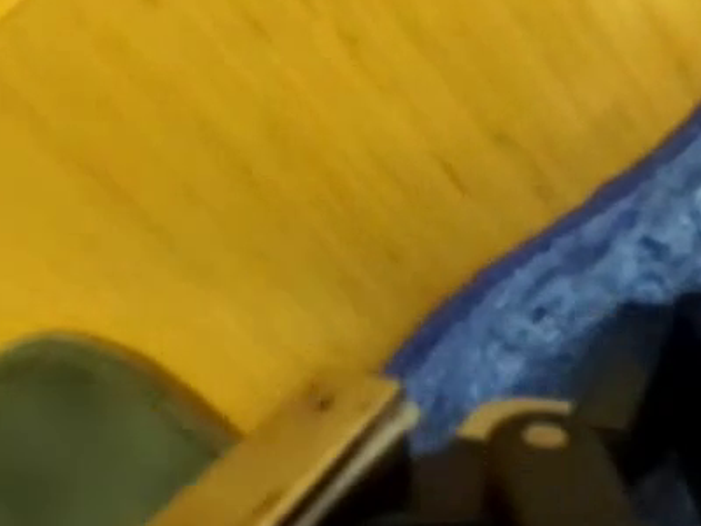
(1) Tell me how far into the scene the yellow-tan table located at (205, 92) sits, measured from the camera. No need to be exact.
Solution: The camera is 16 centimeters from the yellow-tan table located at (205, 92).
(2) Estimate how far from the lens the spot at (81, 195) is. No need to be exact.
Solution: Around 16 centimeters.
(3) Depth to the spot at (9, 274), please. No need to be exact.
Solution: The camera is 17 centimeters from the spot at (9, 274).
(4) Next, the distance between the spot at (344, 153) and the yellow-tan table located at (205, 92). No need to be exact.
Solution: My estimate is 2 centimeters.
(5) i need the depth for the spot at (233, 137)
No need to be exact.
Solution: Close to 16 centimeters.
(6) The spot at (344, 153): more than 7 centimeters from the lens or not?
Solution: Yep
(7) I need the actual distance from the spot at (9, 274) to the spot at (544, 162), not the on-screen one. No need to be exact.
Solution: Roughly 7 centimeters in a straight line.
